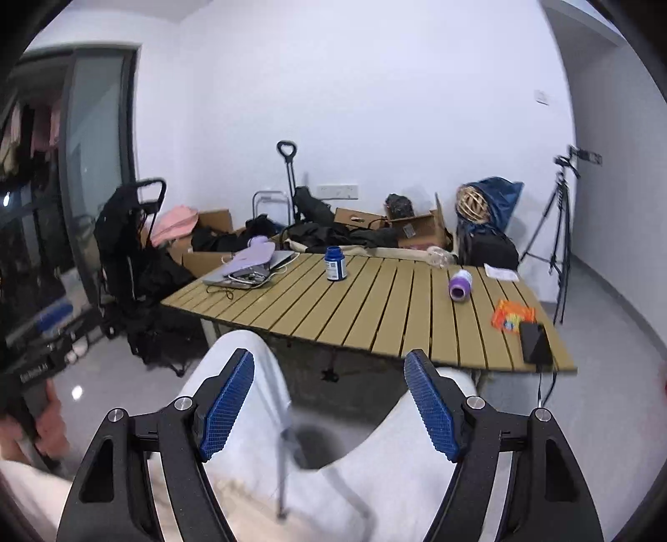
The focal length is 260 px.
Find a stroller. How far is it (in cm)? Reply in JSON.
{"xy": [134, 250], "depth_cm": 105.3}
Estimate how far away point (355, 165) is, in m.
1.36
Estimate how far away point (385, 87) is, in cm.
110.4
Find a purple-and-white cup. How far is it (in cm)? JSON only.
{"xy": [460, 285], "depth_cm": 61.6}
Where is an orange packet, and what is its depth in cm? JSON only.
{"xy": [512, 314], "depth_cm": 53.4}
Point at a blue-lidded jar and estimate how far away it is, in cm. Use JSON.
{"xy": [336, 262], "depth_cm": 76.6}
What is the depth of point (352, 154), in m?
1.34
